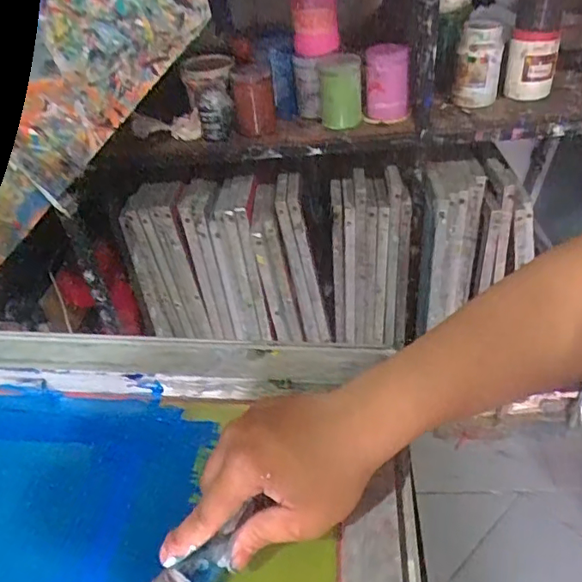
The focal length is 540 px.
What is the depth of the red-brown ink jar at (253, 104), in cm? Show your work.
Opposite edges: (247, 63), (258, 137)
Physical size ≈ 16.1 cm
Apparent size = √((258 − 247)² + (137 − 63)²) = 75 px
Depth = focal length × physical size / apparent size = 540 × 16.1 / 75 = 115.9 cm
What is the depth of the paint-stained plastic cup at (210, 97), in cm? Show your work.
Opposite edges: (210, 53), (210, 141)
Physical size ≈ 19.2 cm
Apparent size = 141 − 53 = 88 px
Depth = focal length × physical size / apparent size = 540 × 19.2 / 88 = 117.8 cm
